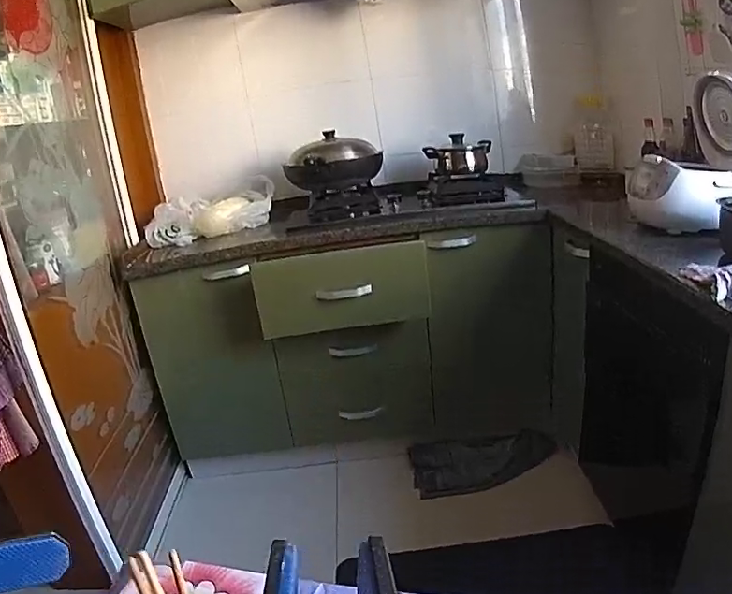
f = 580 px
> Depth check: which is nearer the camera, the green kitchen cabinets at (343,339) or point (109,377)?
point (109,377)
> Can you tell how far point (446,573) is from the camera? Measure in m.
1.4
> what is distance of point (517,47) to the camera
Measure in m.
2.0
> Based on this photo, what's the distance between point (287,300) and point (517,47)? Measure in m.
1.4
> Estimate how far from the lens point (2,388) is. Measure in m.
1.1
